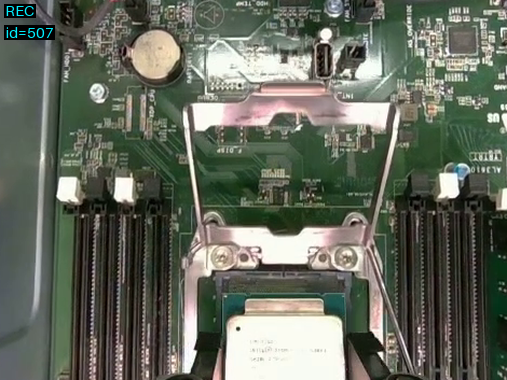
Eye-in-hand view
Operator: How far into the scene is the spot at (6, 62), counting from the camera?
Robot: 14.3 cm.
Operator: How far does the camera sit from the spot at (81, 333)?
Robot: 16.4 cm.
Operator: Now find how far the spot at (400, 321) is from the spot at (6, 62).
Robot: 16.8 cm.
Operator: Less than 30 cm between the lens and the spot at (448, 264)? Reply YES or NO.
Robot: YES.
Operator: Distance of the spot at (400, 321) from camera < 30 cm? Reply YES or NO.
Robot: YES.
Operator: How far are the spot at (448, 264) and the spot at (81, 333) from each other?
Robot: 14.2 cm.
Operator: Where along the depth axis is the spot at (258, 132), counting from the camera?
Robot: 16.9 cm.
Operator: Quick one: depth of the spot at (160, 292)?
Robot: 16.5 cm.
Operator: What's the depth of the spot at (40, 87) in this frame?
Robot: 16.4 cm.
